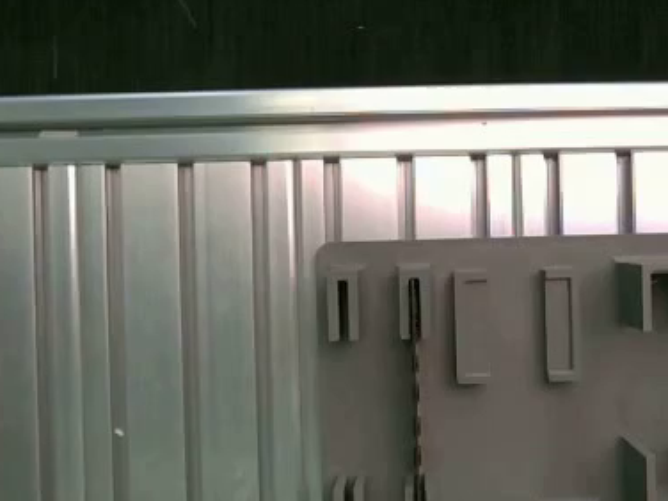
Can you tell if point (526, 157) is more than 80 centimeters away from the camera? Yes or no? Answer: no
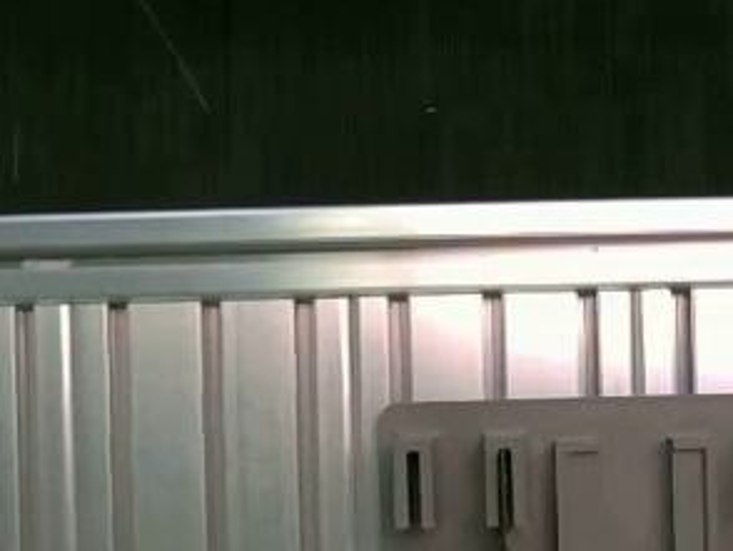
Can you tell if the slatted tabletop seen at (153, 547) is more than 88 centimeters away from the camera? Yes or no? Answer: no
